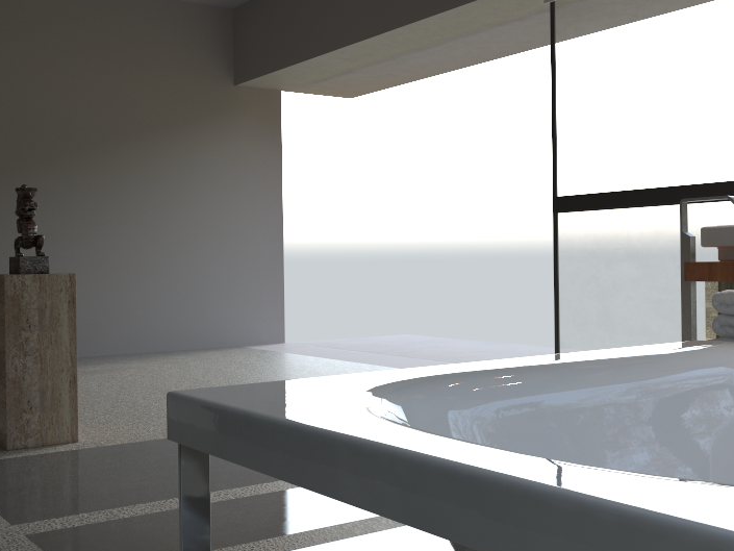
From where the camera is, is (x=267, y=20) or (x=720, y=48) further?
(x=267, y=20)

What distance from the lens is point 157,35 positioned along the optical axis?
7709 millimetres

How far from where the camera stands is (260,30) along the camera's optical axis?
7.75m

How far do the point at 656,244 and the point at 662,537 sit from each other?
6.75 m

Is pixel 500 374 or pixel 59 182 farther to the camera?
pixel 59 182

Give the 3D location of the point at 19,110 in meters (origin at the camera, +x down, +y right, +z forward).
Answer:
(-1.27, -2.69, 7.03)

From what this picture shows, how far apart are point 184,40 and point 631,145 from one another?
3827mm

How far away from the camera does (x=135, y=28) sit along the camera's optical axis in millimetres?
7596

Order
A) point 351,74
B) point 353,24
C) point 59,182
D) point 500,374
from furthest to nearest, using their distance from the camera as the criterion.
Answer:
point 351,74
point 59,182
point 353,24
point 500,374

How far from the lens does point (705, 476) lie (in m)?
2.06

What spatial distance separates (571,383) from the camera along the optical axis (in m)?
1.94

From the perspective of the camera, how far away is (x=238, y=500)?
2824 millimetres

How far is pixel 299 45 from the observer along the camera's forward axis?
7.26 metres

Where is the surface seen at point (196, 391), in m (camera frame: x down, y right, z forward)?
(0.20, -0.30, 1.59)

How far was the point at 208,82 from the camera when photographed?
8.00m

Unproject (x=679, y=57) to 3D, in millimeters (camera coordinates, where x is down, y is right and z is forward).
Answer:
(-1688, 2418, 7256)

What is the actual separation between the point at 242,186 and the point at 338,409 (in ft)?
22.9

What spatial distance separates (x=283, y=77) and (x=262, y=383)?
644 centimetres

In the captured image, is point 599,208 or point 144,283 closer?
point 599,208

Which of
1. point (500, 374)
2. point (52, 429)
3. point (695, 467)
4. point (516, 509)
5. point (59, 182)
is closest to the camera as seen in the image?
point (516, 509)

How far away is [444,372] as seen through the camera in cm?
183

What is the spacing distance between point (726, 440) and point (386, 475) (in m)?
1.34

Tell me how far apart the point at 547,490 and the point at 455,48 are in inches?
249
